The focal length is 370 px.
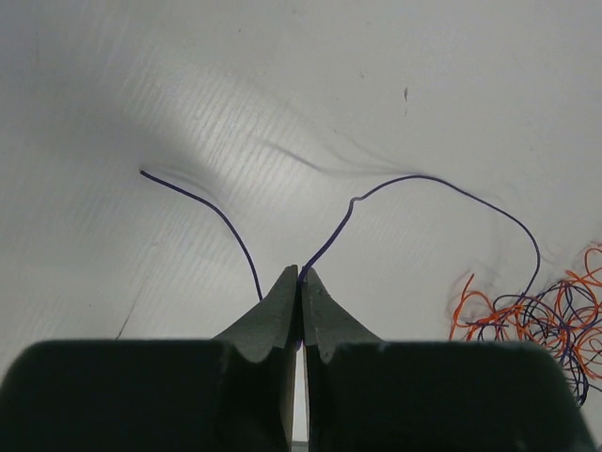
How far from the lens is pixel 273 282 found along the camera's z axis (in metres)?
0.243

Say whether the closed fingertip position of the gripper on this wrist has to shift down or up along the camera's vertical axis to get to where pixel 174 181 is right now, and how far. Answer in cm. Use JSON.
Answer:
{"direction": "up", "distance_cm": 4.5}

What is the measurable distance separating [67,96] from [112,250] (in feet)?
0.255

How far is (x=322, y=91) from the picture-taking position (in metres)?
0.203

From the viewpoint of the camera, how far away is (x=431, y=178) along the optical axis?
0.841 feet

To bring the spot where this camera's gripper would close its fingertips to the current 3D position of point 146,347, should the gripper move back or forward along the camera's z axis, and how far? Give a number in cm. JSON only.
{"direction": "back", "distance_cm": 11.6}

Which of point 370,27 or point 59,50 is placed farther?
point 370,27

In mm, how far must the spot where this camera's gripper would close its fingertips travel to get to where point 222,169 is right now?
82

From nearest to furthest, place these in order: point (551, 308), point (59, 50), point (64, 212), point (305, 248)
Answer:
point (59, 50) → point (64, 212) → point (305, 248) → point (551, 308)

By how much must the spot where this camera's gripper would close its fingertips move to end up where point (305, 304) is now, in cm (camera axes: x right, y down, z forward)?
(0.5, 0.2, -4.8)

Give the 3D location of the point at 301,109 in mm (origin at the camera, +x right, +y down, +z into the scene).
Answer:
(6, -69, 203)

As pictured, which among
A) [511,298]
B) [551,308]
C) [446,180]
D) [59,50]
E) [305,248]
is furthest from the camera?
[551,308]

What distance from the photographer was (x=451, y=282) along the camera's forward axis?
12.23 inches

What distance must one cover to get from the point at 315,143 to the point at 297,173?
0.80 inches

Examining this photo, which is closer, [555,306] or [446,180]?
[446,180]

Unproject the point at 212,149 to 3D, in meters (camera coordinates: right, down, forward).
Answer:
(-0.042, -0.045, 0.195)

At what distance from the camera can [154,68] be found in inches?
6.73

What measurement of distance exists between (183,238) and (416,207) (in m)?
0.161

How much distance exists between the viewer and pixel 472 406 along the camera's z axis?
2.9 centimetres

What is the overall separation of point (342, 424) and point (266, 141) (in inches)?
7.34

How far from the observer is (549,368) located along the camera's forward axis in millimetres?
31

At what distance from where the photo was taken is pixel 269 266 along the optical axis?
23.7 centimetres

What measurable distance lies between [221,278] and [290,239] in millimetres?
49

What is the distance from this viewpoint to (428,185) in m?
0.258

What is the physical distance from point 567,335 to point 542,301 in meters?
0.097

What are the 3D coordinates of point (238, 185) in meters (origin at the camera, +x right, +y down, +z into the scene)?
(-0.030, -0.027, 0.208)

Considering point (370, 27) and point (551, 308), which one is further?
point (551, 308)
